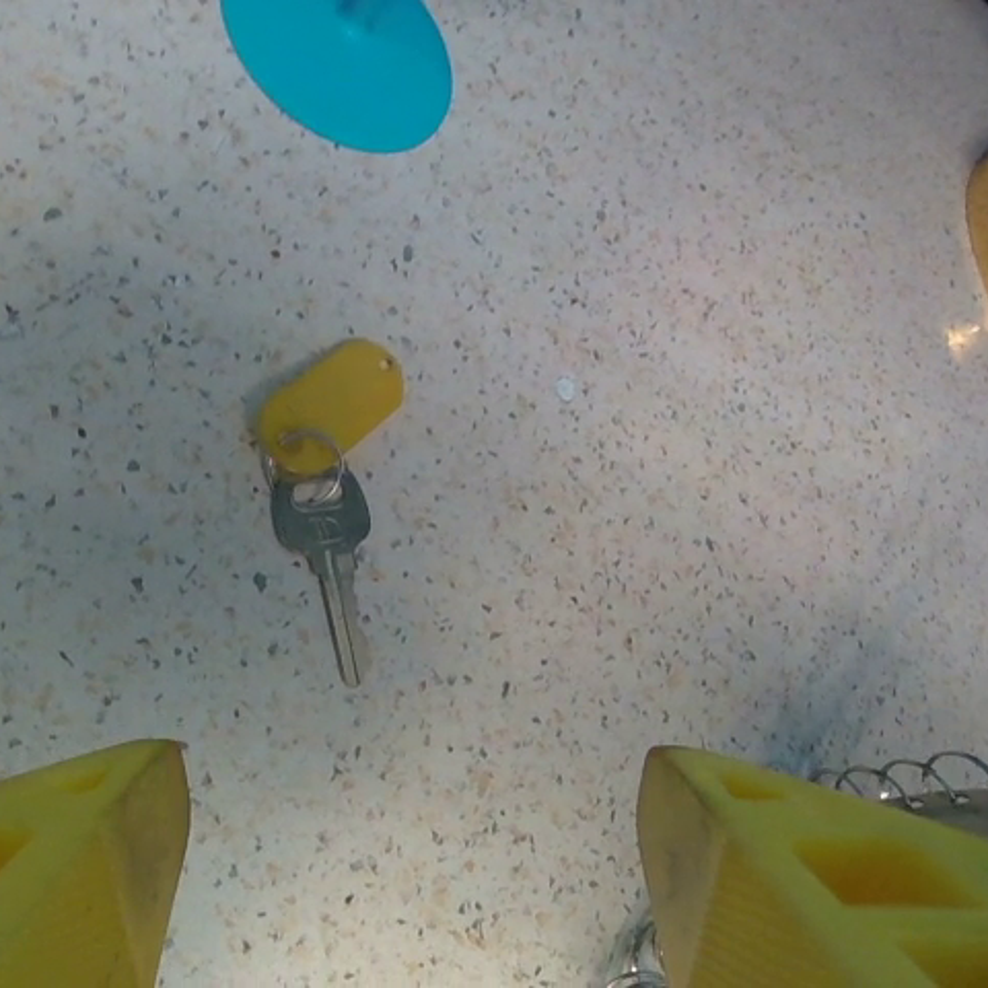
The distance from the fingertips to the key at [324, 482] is 0.115 meters.
